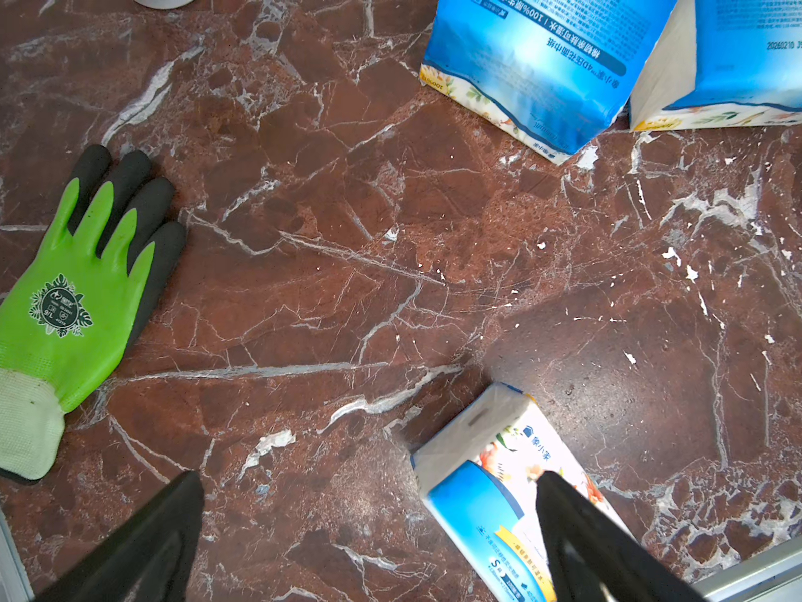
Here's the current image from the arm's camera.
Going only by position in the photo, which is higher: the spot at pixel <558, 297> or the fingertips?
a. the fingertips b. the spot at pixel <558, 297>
b
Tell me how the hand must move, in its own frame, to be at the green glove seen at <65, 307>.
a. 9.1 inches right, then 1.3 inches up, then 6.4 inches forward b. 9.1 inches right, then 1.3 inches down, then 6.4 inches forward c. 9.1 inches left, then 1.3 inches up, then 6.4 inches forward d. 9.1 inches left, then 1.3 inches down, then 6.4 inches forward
d
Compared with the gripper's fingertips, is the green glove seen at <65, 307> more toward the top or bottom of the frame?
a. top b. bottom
a
